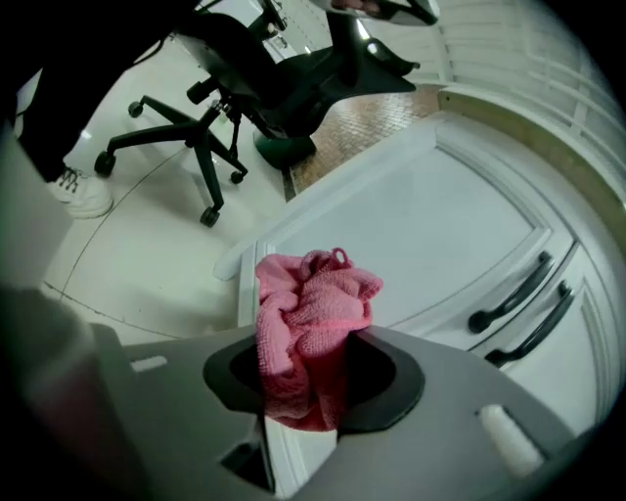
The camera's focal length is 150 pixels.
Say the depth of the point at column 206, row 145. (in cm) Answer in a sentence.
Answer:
The depth of the point at column 206, row 145 is 39.7 centimeters.
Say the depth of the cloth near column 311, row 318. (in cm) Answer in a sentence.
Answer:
The depth of the cloth near column 311, row 318 is 7.8 centimeters.
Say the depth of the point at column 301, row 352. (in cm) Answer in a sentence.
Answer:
The depth of the point at column 301, row 352 is 7.5 centimeters.
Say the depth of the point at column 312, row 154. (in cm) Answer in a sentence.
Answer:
The depth of the point at column 312, row 154 is 153.7 centimeters.
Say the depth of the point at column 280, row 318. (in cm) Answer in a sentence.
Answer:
The depth of the point at column 280, row 318 is 8.0 centimeters.
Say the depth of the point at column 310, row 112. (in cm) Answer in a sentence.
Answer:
The depth of the point at column 310, row 112 is 40.8 centimeters.
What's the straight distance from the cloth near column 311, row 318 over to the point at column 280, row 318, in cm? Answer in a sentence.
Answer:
Going straight from the cloth near column 311, row 318 to the point at column 280, row 318 covers 1.9 centimeters.
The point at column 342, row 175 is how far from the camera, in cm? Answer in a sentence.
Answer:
The camera sees the point at column 342, row 175 at a depth of 26.2 centimeters.
